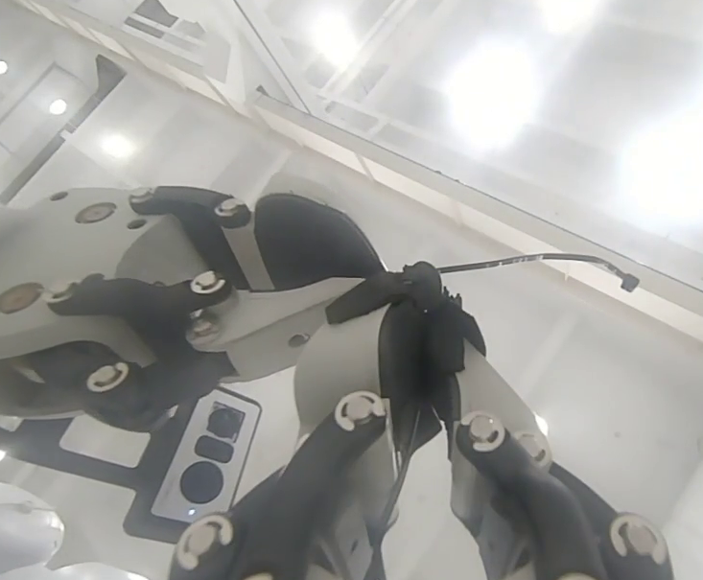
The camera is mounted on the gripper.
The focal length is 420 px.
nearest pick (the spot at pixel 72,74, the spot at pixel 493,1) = spot at pixel 493,1
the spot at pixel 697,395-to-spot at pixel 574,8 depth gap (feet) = 3
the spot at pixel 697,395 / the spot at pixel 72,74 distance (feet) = 25
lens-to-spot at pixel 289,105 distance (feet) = 12
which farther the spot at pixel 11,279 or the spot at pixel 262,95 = spot at pixel 262,95
